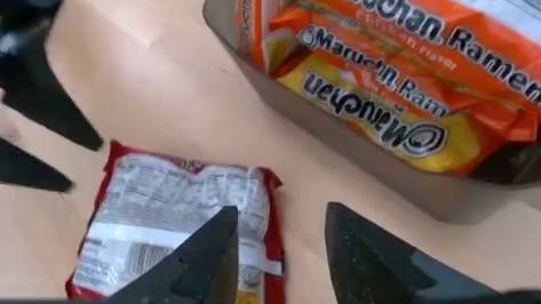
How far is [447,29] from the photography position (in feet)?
0.47

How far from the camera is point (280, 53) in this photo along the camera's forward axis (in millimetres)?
226

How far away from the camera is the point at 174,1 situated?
367 millimetres

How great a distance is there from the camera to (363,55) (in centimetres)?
19.0

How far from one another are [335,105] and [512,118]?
0.08 m

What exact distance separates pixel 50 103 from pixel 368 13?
0.628ft

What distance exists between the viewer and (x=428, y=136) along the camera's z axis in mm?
179

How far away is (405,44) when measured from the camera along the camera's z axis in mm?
160

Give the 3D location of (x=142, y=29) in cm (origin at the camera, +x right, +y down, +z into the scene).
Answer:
(-12.7, -12.2, 36.4)

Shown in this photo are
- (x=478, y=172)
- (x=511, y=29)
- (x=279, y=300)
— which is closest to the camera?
(x=511, y=29)

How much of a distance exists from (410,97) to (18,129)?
0.35 m

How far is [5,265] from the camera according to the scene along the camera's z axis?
28.0 centimetres

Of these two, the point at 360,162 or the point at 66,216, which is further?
the point at 66,216

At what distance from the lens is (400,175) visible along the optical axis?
0.20m

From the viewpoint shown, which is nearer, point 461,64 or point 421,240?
point 461,64

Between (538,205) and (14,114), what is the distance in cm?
43.6

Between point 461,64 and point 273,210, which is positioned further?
point 273,210

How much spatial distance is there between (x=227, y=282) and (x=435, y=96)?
0.453 ft

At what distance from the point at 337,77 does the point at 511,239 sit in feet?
0.39

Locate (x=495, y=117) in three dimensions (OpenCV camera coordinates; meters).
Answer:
(0.089, -0.014, 0.152)

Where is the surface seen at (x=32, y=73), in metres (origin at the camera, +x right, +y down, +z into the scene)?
(-0.142, -0.047, 0.214)

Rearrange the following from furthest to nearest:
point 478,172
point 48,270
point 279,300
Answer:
point 48,270 → point 279,300 → point 478,172

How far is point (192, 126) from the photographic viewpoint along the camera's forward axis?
0.29 meters
